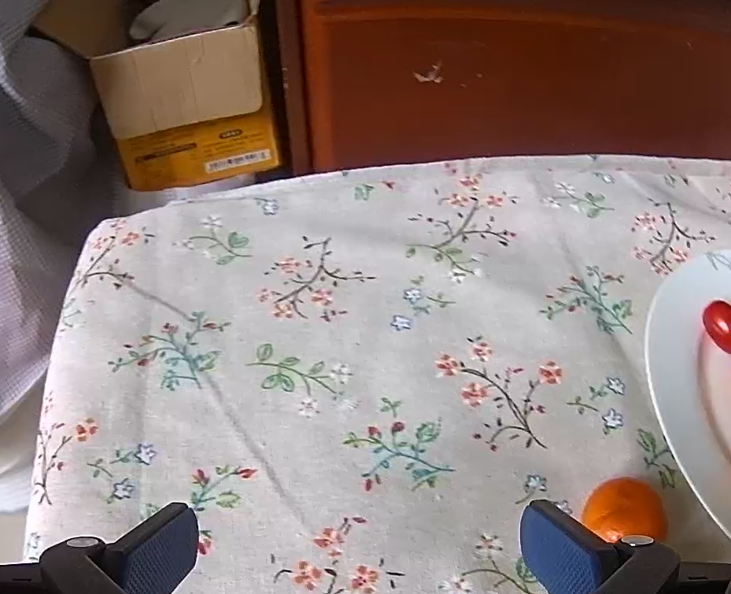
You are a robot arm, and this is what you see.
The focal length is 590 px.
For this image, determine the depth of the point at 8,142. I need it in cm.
Approximately 35.4 cm.

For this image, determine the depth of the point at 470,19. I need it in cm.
Approximately 27.3 cm.

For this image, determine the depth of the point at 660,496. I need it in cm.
Approximately 20.5 cm.

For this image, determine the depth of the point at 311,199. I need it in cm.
Approximately 32.6 cm.

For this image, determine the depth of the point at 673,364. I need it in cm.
Approximately 23.6 cm.

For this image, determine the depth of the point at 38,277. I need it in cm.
Approximately 40.5 cm.

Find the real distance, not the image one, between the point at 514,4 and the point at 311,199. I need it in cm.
roughly 15.4 cm

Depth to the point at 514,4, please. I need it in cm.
26.8 cm, roughly.

